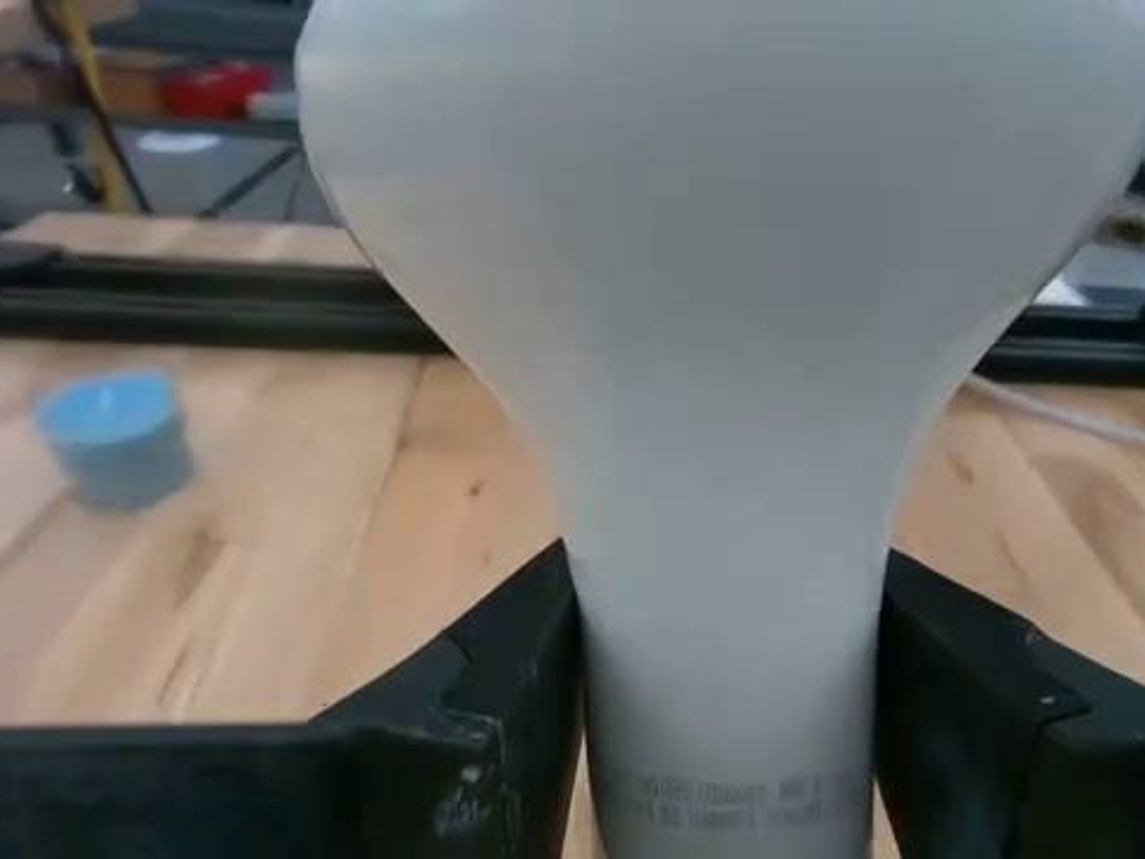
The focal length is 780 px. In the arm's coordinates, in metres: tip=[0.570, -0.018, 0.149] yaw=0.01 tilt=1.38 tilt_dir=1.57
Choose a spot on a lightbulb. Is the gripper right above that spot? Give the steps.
Lightbulb: pixel (716, 206)
Going straight down, the gripper lands: below the image
Error right in the image ≈ -0.008 m
Error up in the image ≈ -0.022 m (measured in the arm's xy plane; from this camera angle, the point appears above the landing spot)
Image right, in the arm's axes = (cos(yaw), sin(yaw)) = (cos(0.01), sin(0.01)) = (1.000, 0.010)
Image up, in the arm's axes = (-sin(yaw), cos(yaw)) = (-0.010, 1.000)
Move = error right · image right + error up · image up = -0.008 · (1.000, 0.010) + (-0.022) · (-0.010, 1.000) = (-0.008, -0.022) m
New position = tip + move = (0.570, -0.018) + (-0.008, -0.022) = (0.562, -0.040) m
Length of the move = √((-0.008)² + (-0.022)²) = 0.023 m
Lined up (within 0.02 m)? 0.023 ≥ 0.02, so no
